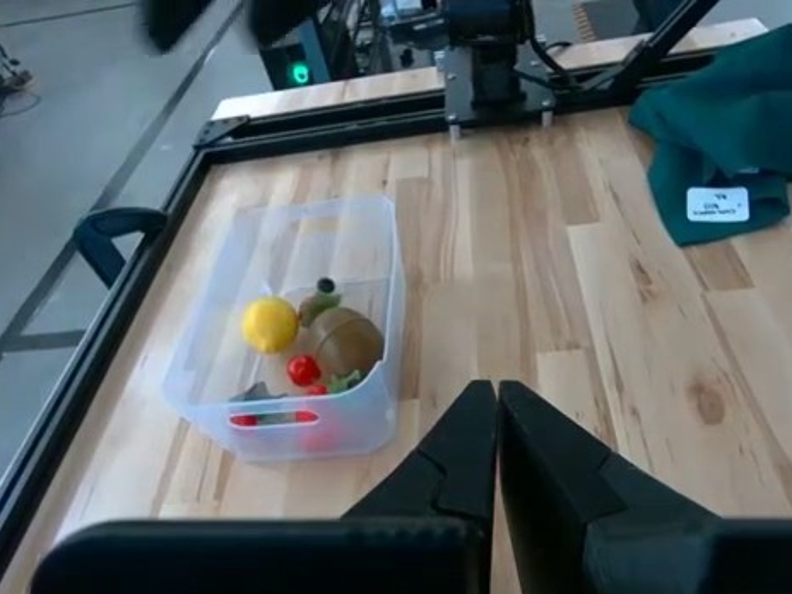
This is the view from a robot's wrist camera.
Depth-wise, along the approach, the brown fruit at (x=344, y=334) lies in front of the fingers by 276 mm.
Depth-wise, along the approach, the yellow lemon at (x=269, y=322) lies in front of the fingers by 302 mm.
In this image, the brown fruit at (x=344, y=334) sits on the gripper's left.
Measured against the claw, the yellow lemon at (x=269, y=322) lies left.
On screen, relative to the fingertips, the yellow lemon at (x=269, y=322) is higher.
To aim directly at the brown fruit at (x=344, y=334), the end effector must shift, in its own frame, down.
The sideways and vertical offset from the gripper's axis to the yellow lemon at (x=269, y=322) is 154 mm left and 97 mm down.
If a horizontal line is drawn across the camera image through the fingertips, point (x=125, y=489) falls below it.
